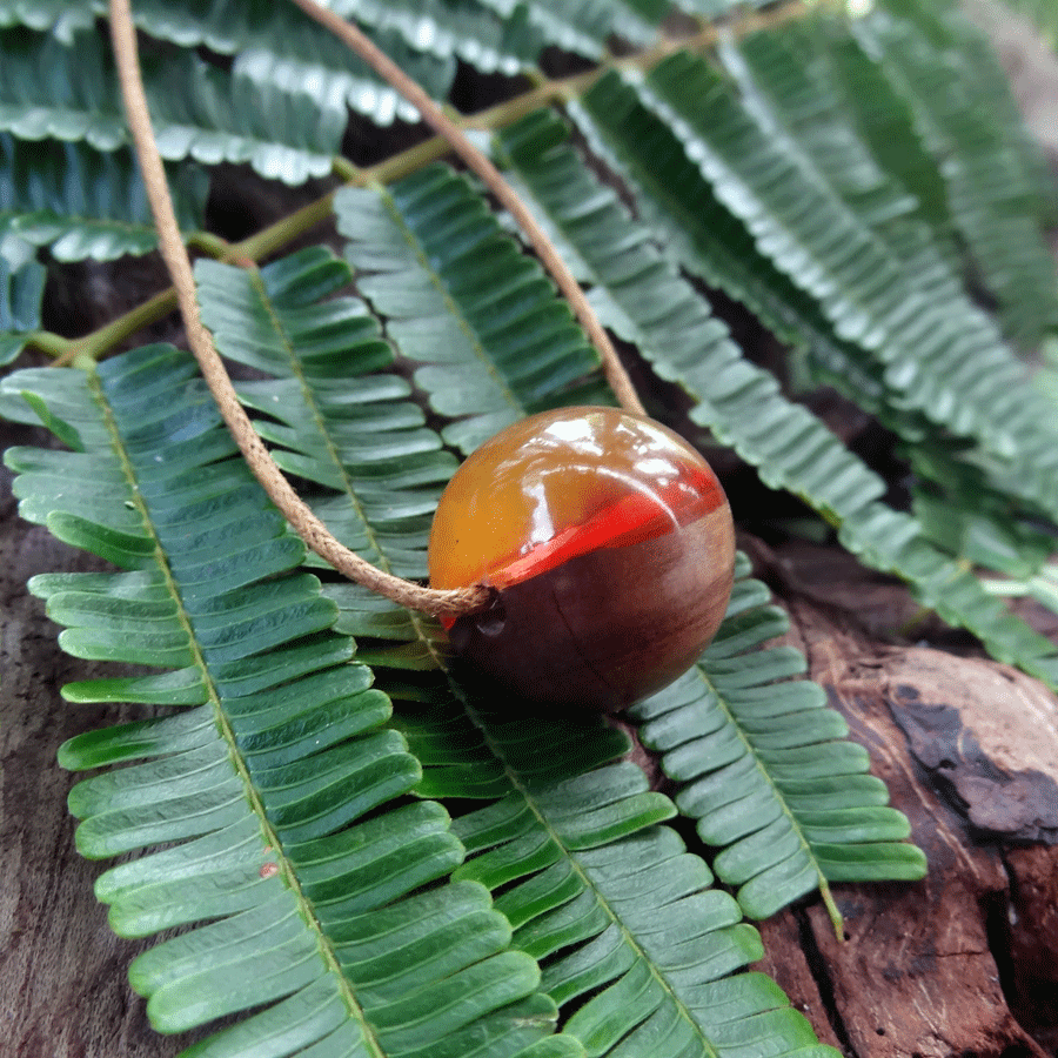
In the actual world, the resin pendant at (587, 555) is how far from the surface at (483, 382)?
(A) 1.8 cm
(B) 0.5 cm
(C) 3.3 cm
(D) 1.0 cm
C
what's the real distance the surface at (387, 87) to the surface at (440, 852)
(A) 18.3 cm
(B) 9.0 cm
B
Depth reading at the surface at (173, 153)?
(A) 13.1 cm
(B) 28.7 cm
A
